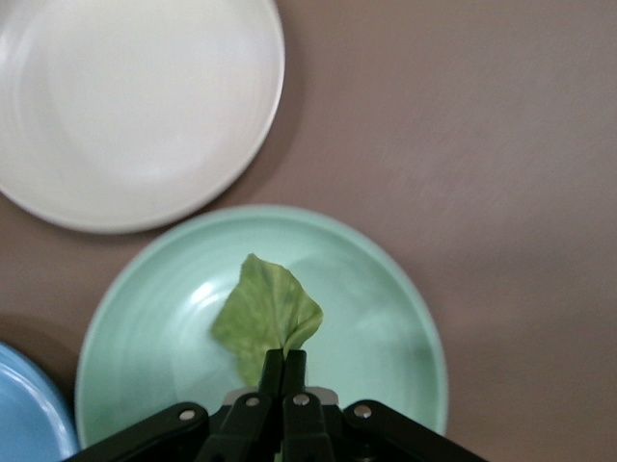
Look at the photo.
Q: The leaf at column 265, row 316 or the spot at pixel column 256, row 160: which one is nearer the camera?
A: the leaf at column 265, row 316
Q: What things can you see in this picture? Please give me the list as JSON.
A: ["white plate", "green plate", "blue dish", "green leaf", "black gripper", "brown tabletop"]
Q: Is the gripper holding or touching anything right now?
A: Apparently a green leaf
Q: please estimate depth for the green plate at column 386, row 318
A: 219 millimeters
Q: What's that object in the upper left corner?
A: It's a round white plate, partly out of view.
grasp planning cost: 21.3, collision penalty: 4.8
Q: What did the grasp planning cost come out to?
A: 21.3
